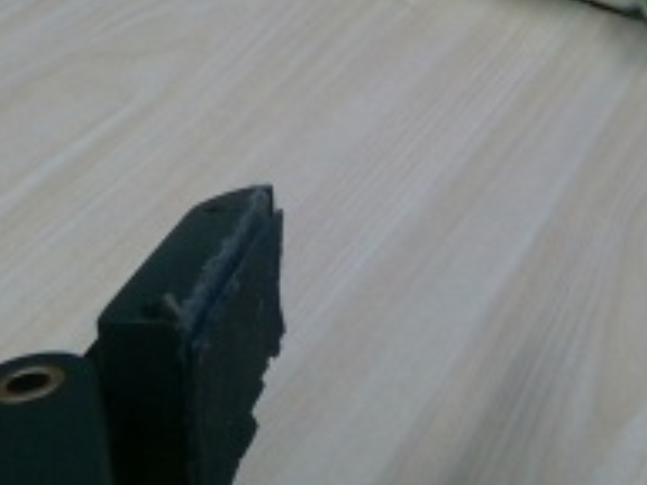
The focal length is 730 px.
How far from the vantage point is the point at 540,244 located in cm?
19.3

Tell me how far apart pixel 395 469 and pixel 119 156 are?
117 mm

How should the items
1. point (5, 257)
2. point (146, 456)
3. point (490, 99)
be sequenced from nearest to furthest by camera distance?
point (146, 456) → point (5, 257) → point (490, 99)

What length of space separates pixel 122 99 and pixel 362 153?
75mm

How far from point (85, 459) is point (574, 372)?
0.443ft

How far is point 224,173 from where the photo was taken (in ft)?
0.689

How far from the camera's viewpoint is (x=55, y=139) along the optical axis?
0.219 meters

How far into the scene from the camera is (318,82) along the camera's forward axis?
23.1 cm

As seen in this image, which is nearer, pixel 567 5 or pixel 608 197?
pixel 608 197

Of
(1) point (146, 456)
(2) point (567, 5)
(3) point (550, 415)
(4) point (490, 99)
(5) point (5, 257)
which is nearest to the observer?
(1) point (146, 456)

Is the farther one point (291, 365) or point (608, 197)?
point (608, 197)

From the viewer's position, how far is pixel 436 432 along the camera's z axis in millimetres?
164

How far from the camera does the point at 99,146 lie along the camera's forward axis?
0.713 feet

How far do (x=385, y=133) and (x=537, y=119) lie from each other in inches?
1.90

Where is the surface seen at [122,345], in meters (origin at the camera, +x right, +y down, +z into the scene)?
(-0.018, 0.009, 0.072)

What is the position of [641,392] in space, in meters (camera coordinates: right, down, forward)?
(0.075, 0.036, 0.167)

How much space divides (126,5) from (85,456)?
22.1cm

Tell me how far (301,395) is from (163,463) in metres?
0.097

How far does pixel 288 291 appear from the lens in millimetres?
187

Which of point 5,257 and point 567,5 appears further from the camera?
point 567,5

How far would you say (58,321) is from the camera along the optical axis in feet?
0.604

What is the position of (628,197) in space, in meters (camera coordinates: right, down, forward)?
(0.088, -0.013, 0.202)

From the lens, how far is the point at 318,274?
190 mm
